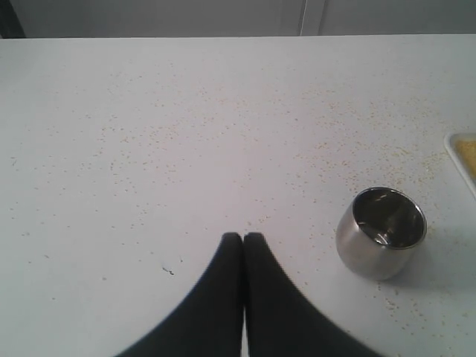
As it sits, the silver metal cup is 0.07 meters tall.
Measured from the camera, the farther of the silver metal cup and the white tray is the white tray.
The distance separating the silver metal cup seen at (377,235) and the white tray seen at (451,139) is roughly 0.20 meters.
